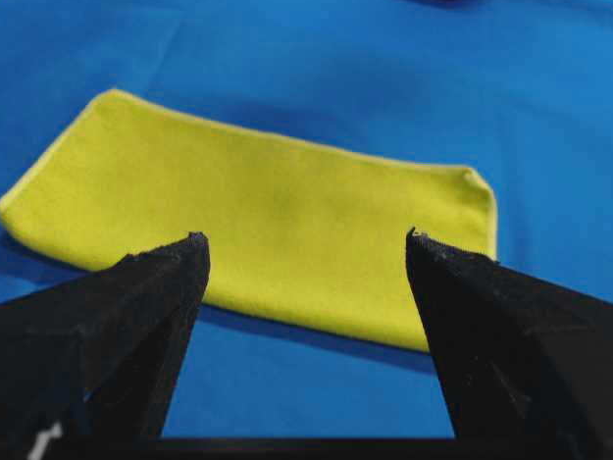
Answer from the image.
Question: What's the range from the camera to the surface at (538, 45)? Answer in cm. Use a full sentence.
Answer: The surface at (538, 45) lies at roughly 60.5 cm from the camera.

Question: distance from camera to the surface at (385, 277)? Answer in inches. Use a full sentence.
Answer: In camera coordinates, the surface at (385, 277) has a depth of 15.0 in.

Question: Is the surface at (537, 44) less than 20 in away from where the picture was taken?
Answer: nope

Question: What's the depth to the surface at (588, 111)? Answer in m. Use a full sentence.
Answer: From the lens, the surface at (588, 111) is about 0.542 m away.

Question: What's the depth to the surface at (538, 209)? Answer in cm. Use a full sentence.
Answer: The distance from the camera to the surface at (538, 209) is 45.1 cm.

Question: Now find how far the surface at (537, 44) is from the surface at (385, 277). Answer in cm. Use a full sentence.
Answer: distance from the surface at (385, 277) to the surface at (537, 44) is roughly 35.3 cm

